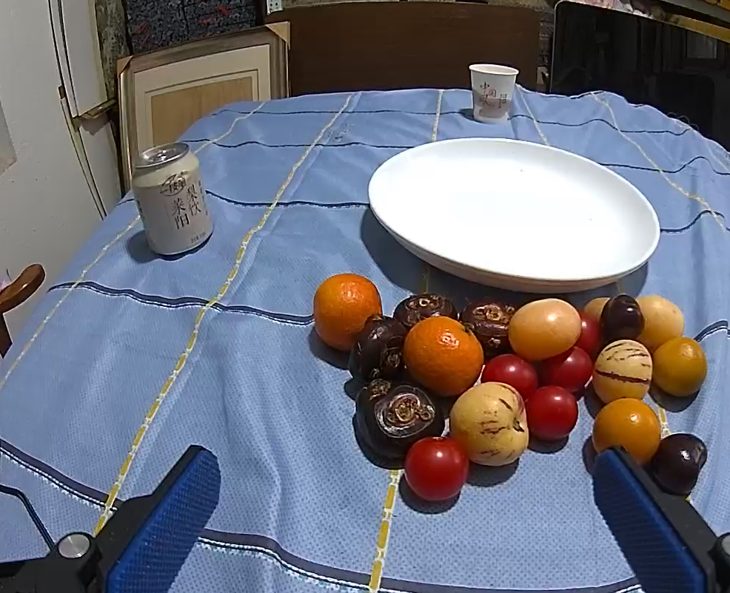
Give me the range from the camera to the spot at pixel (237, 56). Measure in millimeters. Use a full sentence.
The z-distance from the camera to the spot at pixel (237, 56) is 1325 mm.
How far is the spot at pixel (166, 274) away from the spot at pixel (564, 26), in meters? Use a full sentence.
Measured in 3D, the distance from the spot at pixel (166, 274) to the spot at pixel (564, 26) is 1.385 m.
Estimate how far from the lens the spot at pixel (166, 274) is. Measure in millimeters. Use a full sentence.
The spot at pixel (166, 274) has a depth from the camera of 367 mm.
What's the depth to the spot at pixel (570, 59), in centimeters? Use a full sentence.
In camera coordinates, the spot at pixel (570, 59) has a depth of 120.8 cm.
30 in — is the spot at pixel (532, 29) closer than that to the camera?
nope
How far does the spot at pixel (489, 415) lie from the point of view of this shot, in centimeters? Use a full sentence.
The camera is separated from the spot at pixel (489, 415) by 19.7 cm.
